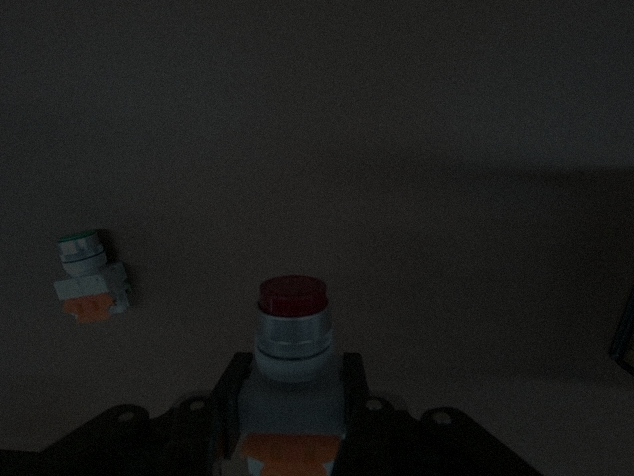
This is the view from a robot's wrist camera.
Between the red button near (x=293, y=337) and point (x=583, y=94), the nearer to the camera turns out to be the red button near (x=293, y=337).
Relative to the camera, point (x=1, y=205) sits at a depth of 279 millimeters.
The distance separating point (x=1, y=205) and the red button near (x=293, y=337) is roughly 279 millimeters.
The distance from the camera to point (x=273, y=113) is 264 millimeters.
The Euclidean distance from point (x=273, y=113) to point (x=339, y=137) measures 48 millimeters.
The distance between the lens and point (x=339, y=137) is 268 millimeters.
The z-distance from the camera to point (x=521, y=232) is 288 millimeters.
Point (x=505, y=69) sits 256 millimeters from the camera.
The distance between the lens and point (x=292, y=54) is 253 millimeters.
